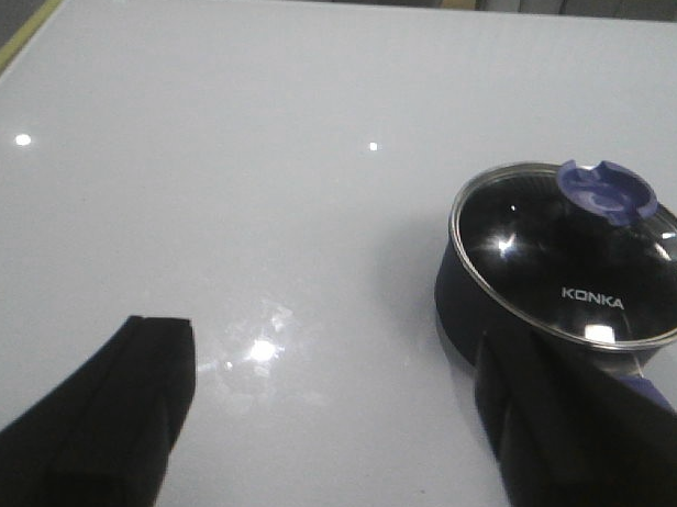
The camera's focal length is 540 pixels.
the point at [188, 439] depth value (inches) = 13.9
the point at [285, 294] ↔ the point at [188, 439] distance (inches) = 5.2
the point at [652, 115] depth estimate (inches) = 25.6
sensor-to-point at [47, 156] distance (inches) = 20.7
the point at [285, 294] z-depth (inches) = 17.2
nearer to lens (the point at [358, 76] / the point at [59, 419]) = point at [59, 419]
depth reading for the point at [114, 483] (inches) = 2.7
true distance the point at [59, 419] to the point at [358, 76] (inches) = 25.4
